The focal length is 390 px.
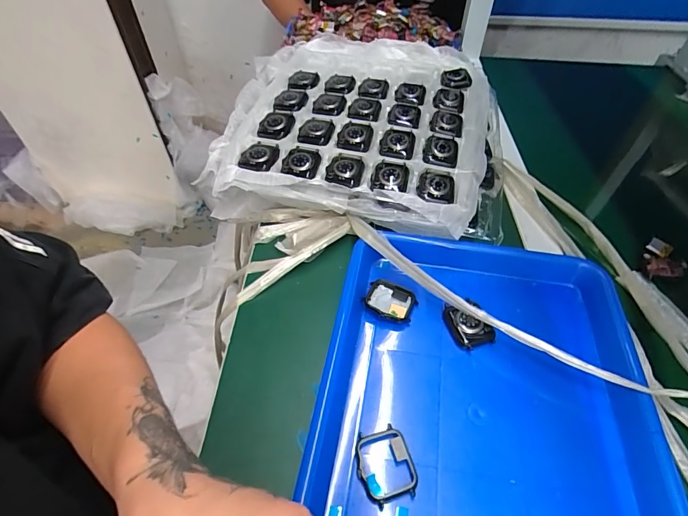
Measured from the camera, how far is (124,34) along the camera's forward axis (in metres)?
1.099

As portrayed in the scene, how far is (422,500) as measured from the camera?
268mm

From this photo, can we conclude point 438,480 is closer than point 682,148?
Yes

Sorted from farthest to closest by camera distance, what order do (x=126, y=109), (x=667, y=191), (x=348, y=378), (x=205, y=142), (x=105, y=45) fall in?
(x=205, y=142) → (x=126, y=109) → (x=105, y=45) → (x=667, y=191) → (x=348, y=378)

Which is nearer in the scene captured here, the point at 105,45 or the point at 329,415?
the point at 329,415

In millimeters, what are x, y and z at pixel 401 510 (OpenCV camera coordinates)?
(40, 174, 265)

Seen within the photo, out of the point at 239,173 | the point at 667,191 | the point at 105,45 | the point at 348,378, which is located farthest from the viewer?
the point at 105,45

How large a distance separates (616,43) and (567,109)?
578 mm

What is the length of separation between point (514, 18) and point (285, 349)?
1.242m

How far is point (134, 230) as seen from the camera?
1435 millimetres

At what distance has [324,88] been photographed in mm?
523

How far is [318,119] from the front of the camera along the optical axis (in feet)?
1.505

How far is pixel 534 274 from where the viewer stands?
1.254ft

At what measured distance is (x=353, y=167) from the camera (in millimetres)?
413

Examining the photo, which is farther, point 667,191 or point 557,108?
point 557,108

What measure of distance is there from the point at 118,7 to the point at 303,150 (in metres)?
1.011

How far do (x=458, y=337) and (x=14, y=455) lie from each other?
1.089ft

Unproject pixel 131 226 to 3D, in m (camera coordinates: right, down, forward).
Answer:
(-0.763, -0.113, 1.423)

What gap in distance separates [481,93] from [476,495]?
1.543 ft

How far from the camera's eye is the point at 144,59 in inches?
45.58

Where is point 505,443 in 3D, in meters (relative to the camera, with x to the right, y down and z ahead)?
(0.123, 0.141, 0.290)

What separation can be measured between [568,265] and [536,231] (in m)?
0.082

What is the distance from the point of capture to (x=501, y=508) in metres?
0.262
